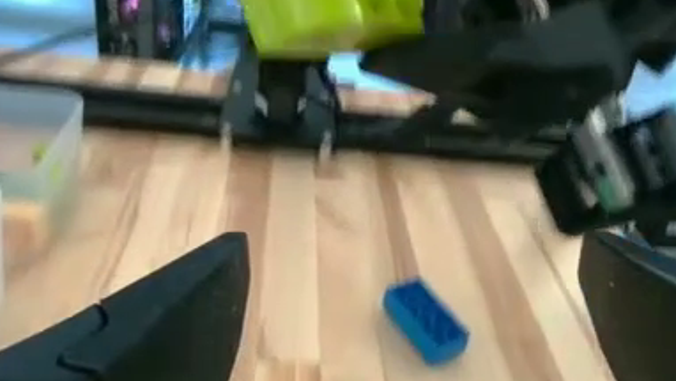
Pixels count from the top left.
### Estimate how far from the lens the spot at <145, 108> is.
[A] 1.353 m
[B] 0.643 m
B

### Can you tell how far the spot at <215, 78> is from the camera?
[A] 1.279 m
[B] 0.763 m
B

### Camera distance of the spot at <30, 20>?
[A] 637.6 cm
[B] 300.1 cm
B

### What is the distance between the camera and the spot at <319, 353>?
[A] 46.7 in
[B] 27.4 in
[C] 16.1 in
C

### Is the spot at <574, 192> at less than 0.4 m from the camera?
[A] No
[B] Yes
B

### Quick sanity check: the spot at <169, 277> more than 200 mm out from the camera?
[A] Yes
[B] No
B

